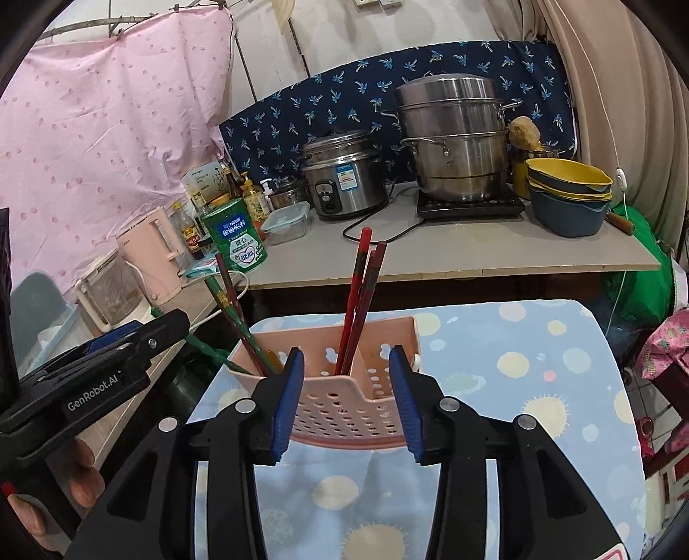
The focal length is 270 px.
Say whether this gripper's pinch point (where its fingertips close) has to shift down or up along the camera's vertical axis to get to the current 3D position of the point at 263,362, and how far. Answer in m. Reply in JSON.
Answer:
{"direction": "down", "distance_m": 0.045}

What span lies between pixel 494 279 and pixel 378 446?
42.6cm

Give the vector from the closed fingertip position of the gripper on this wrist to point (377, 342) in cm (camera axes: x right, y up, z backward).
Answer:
(2.9, -1.5, -12.6)

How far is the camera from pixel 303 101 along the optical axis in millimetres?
832

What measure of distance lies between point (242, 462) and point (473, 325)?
15.62 inches

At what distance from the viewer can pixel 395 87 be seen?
722 mm

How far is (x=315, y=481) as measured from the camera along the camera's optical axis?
0.824ft

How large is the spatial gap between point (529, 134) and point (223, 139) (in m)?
1.221

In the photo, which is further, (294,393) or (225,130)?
(225,130)

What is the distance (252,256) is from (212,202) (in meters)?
0.500

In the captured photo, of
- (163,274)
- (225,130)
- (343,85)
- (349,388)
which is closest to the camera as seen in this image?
(349,388)

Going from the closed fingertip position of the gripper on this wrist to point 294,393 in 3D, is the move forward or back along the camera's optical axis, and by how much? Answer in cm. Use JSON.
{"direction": "back", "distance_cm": 2.9}

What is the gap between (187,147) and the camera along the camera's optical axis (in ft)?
2.775

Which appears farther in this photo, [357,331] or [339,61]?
[339,61]

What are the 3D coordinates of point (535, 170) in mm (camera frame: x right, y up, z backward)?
(412, 259, -431)

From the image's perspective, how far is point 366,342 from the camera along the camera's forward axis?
10.14 inches

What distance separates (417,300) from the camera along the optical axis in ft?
1.851

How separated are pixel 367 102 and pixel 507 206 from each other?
0.616 m

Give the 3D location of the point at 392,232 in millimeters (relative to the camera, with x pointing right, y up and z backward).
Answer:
(115, 142, -654)

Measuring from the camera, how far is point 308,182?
76.8 cm

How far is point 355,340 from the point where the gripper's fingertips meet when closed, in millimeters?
104

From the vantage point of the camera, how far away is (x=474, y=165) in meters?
0.517

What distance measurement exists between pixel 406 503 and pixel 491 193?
0.663 m

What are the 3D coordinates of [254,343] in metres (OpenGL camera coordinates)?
(-0.101, -0.060, -0.277)

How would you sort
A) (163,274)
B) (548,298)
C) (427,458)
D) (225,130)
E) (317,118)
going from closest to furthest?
(427,458) < (548,298) < (163,274) < (317,118) < (225,130)

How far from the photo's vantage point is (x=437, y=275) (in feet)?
1.572

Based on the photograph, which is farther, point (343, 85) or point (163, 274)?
point (343, 85)
